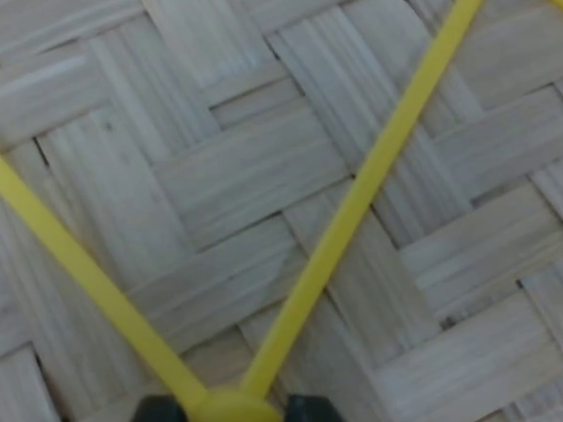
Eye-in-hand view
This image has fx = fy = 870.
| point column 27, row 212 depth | 14.1 cm |
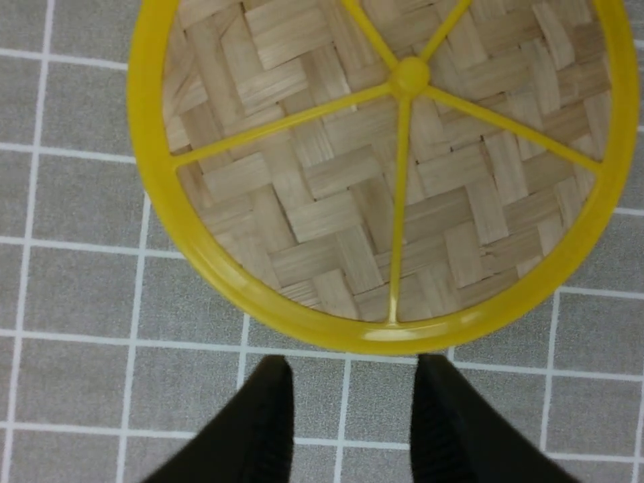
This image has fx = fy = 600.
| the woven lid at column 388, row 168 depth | 24.3 cm |
